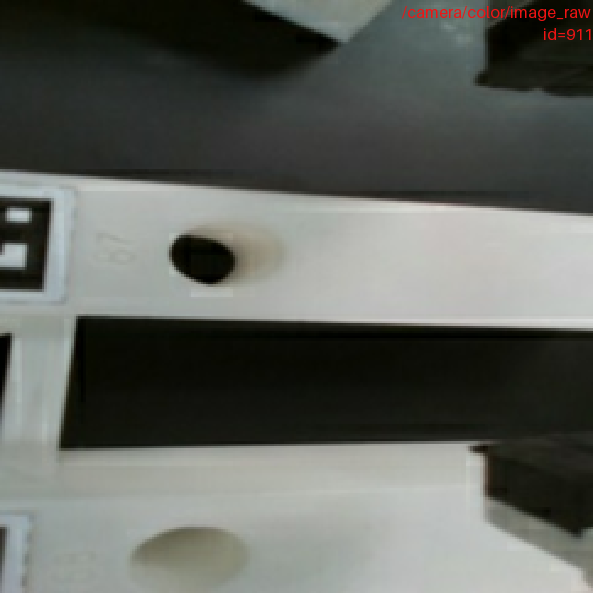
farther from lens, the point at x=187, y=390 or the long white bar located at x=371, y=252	The point at x=187, y=390.
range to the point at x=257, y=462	117 mm.
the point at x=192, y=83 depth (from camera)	125 mm.
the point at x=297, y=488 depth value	101 mm.
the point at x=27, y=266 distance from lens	90 mm.
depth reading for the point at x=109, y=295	93 mm.
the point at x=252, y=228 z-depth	100 mm.
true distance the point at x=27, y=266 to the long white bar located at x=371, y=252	45 mm.
